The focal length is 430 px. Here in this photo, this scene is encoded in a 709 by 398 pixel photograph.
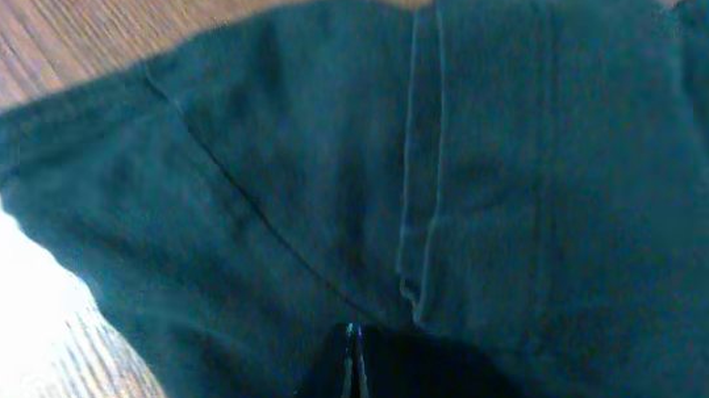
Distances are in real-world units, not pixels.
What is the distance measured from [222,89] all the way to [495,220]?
78 millimetres

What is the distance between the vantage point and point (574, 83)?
0.107 m

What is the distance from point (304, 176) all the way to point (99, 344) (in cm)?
7.0

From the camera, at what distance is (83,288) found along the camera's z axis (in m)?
0.117

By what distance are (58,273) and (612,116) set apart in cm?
15.3

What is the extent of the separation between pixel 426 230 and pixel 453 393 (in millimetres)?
38

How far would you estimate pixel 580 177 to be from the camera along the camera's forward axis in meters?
0.104

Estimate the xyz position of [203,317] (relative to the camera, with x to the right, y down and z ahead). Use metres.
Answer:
(-0.036, 0.028, 0.101)

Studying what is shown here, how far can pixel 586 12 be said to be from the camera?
0.109 meters

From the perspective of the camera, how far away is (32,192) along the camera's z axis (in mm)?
107

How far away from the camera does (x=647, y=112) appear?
10.4 cm

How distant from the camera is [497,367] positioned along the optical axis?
100 millimetres

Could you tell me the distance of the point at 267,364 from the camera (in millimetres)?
99

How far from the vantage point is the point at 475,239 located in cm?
10.4

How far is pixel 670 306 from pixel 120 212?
0.433 feet

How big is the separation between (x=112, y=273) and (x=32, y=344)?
0.035 metres

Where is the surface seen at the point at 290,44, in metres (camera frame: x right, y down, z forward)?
(-0.017, -0.042, 0.115)

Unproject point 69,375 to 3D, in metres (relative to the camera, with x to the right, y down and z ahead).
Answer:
(-0.074, 0.045, 0.110)
